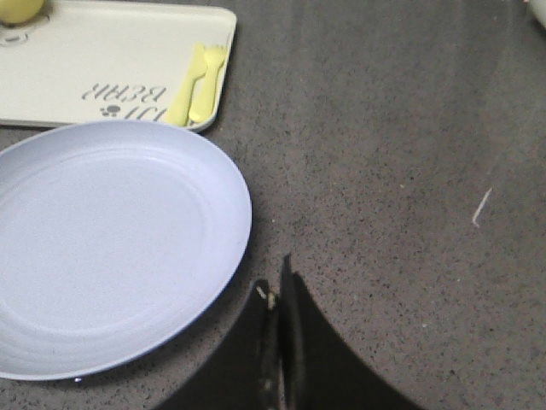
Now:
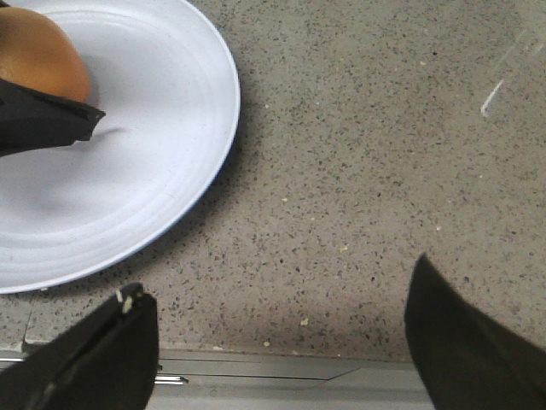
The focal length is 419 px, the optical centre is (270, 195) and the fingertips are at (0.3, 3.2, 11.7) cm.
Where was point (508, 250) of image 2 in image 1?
[488, 346]
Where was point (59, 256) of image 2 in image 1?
[93, 350]
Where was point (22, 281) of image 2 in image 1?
[62, 370]
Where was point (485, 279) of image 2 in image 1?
[468, 372]
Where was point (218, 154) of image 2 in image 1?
[232, 261]
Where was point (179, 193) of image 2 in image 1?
[199, 294]
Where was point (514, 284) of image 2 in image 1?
[496, 377]
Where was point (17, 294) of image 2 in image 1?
[55, 383]
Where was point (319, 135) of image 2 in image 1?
[317, 244]
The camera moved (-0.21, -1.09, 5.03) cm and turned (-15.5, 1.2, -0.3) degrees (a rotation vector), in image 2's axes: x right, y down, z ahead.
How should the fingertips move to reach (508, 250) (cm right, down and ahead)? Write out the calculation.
Same point in image 1: (488, 346)
Lens distortion: small
Without the rotation = (488, 346) rotated by (15.5, -1.2, 0.3) degrees = (465, 227)
Parallax in x = 465 - 508 = -43 px
Pixels from centre = 465 - 270 = 195 px
Depth = (focal length × move right - pixels from centre × move ahead) / parallax = (419 × (-0.21) - 195 × 5.03) / (-43) = (-87.99 - 980.85) / (-43) = -1068.84 / (-43) = 24.9 cm
Right of the camera = (x - centre x) × depth / focal length = (508 - 270) × 24.9 / 419 = 14.1 cm
Down from the camera = (y - centre y) × depth / focal length = (250 - 195) × 24.9 / 419 = 3.3 cm
Offset = (right, down, depth) - fingertips = (14.1, 3.3, 24.9) - (0.3, 3.2, 11.7) = (13.8, 0.1, 13.2) cm
Between the fingers? no
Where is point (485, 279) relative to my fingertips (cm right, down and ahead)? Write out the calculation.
Same point in image 1: (468, 372)
Lens distortion: small
Without the rotation = (468, 372) rotated by (15.5, -1.2, 0.3) degrees = (443, 249)
Parallax in x = 443 - 485 = -42 px
Pixels from centre = 443 - 270 = 173 px
Depth = (focal length × move right - pixels from centre × move ahead) / parallax = (419 × (-0.21) - 173 × 5.03) / (-42) = (-87.99 - 870.19) / (-42) = -958.18 / (-42) = 22.8 cm
Right of the camera = (x - centre x) × depth / focal length = (485 - 270) × 22.8 / 419 = 11.7 cm
Down from the camera = (y - centre y) × depth / focal length = (279 - 195) × 22.8 / 419 = 4.6 cm
Offset = (right, down, depth) - fingertips = (11.7, 4.6, 22.8) - (0.3, 3.2, 11.7) = (11.4, 1.4, 11.1) cm
Between the fingers? no
